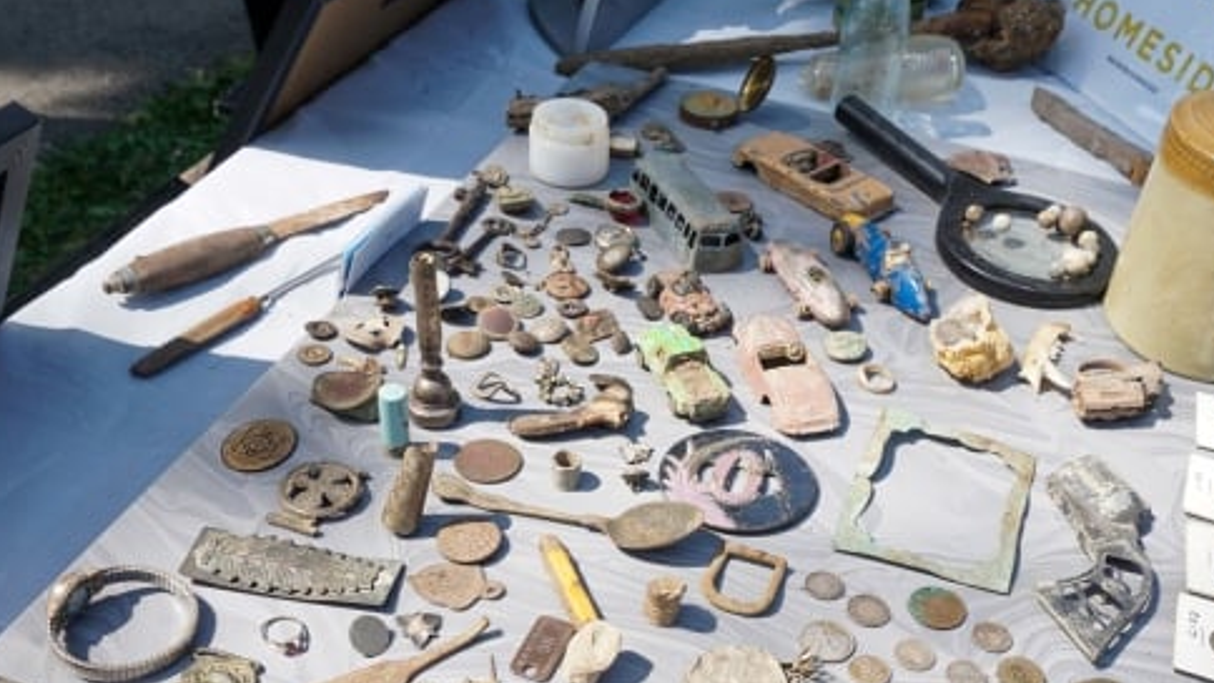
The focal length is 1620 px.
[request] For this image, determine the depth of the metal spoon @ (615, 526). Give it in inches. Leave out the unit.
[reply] 28.8
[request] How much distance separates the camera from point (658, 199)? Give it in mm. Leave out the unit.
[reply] 916
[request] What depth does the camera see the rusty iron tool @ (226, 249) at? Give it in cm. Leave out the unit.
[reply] 88.5
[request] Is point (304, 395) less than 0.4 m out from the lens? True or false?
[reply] False
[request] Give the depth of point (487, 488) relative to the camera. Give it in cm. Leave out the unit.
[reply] 75.2
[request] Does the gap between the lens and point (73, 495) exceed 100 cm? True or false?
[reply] False
